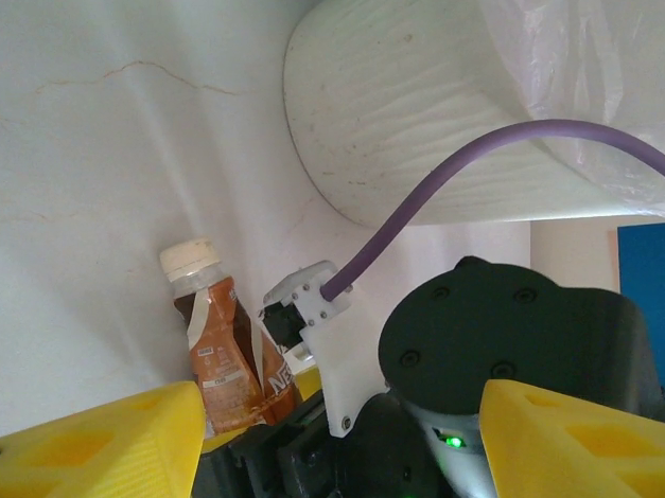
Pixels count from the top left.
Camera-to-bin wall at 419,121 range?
24.1 centimeters

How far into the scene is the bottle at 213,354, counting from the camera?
23.0 centimeters

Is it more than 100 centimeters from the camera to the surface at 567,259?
No

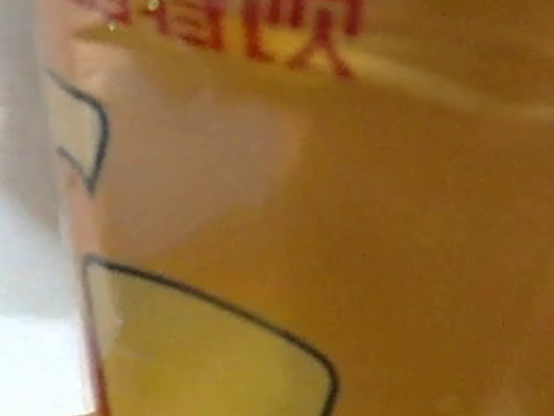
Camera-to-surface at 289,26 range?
6.9 centimeters

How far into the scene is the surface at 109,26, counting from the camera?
7.4 centimeters

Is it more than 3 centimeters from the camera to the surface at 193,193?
Yes

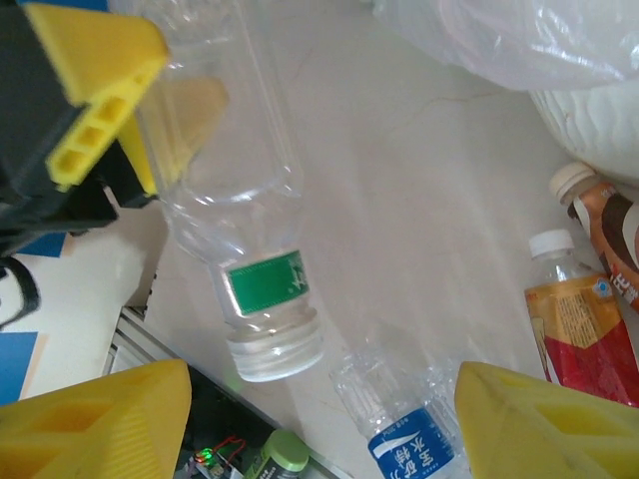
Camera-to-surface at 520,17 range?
12.4 centimeters

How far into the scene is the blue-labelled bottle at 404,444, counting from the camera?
32.2 centimeters

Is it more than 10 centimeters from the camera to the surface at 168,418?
No

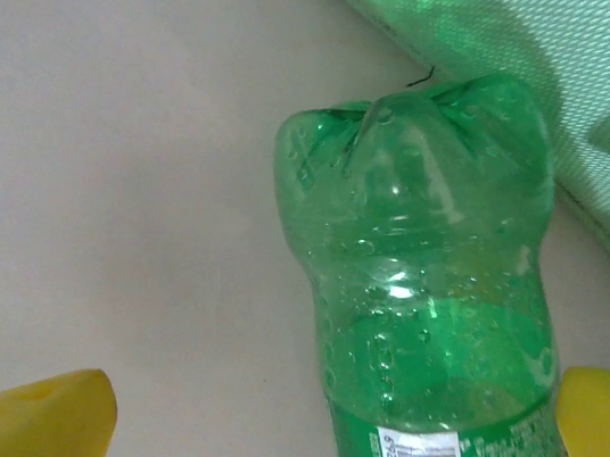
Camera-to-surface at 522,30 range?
8.4 centimeters

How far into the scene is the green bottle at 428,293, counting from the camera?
9.5 centimeters

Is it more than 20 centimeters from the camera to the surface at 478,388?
No

